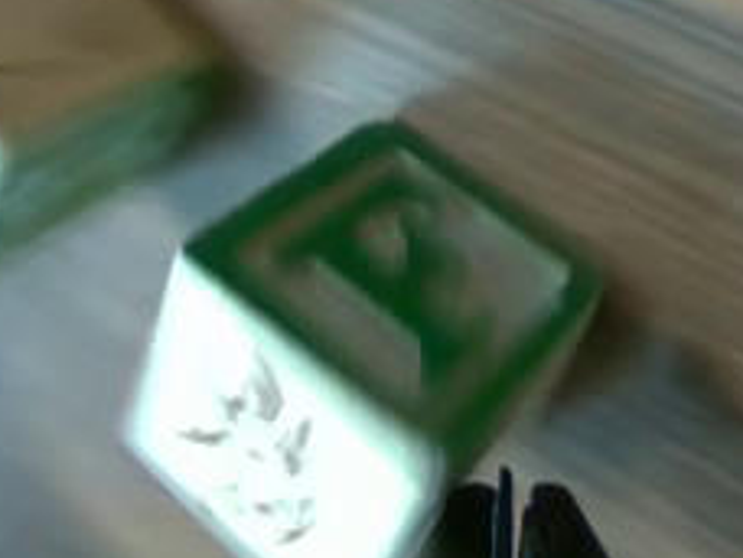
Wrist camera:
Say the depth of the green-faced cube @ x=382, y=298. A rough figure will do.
9 cm
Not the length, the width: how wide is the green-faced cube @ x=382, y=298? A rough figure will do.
3 cm
